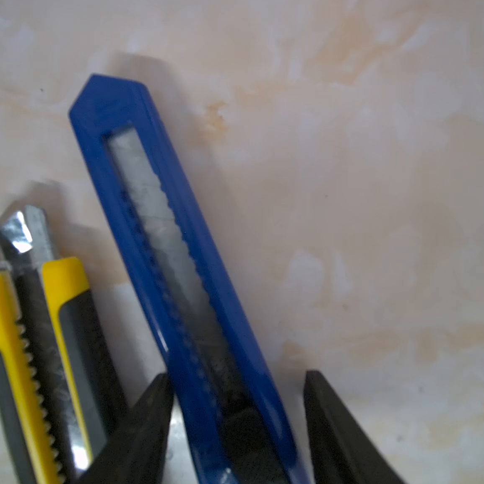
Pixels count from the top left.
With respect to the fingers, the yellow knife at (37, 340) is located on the left.
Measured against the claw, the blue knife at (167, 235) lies left.
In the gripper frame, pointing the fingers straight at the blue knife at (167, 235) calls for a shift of 2.4 cm left and 4.7 cm up.
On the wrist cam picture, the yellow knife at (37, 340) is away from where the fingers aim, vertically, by 2.5 cm up.
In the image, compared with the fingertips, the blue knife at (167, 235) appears higher.
